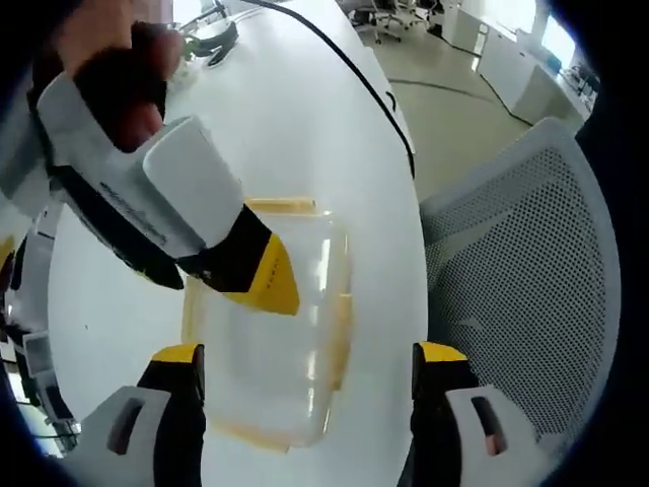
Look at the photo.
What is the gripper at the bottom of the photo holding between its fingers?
Nothing.
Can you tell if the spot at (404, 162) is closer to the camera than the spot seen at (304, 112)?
Yep.
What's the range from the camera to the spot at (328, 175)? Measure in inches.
8.9 in.
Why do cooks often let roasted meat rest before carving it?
Resting helps the meat keep more of its juices when it is cut.
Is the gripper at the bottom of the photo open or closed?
The gripper is open, with its two fingers wide apart.
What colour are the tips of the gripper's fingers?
The tips of the gripper's fingers are yellow.
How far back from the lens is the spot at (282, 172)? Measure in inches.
9.2 in.
